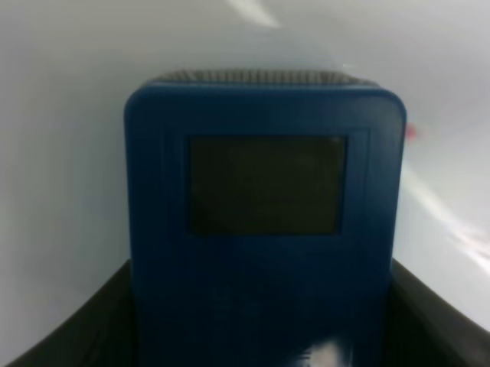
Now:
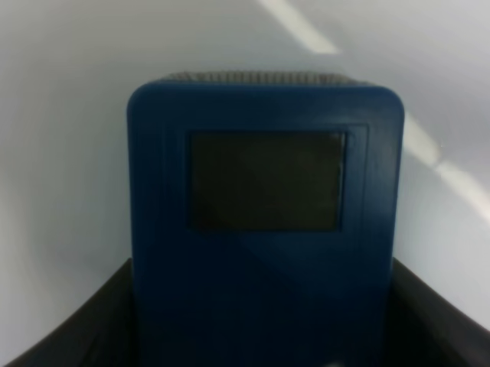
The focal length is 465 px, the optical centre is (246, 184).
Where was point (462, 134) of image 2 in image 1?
hidden
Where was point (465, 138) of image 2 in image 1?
hidden
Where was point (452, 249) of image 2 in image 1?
hidden
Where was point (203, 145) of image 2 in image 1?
moved
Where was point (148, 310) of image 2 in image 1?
moved
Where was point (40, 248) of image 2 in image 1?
out of view
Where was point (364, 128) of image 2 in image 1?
moved
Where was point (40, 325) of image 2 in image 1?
out of view
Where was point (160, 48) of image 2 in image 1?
out of view
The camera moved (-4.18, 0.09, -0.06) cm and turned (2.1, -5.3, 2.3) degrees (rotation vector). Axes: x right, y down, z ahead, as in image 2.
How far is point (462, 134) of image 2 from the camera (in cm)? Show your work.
Match in image 1: hidden, so can't triangulate
Depth ≈ 14.4 cm
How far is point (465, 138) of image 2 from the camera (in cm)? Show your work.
Match in image 1: hidden, so can't triangulate
Depth ≈ 14.4 cm
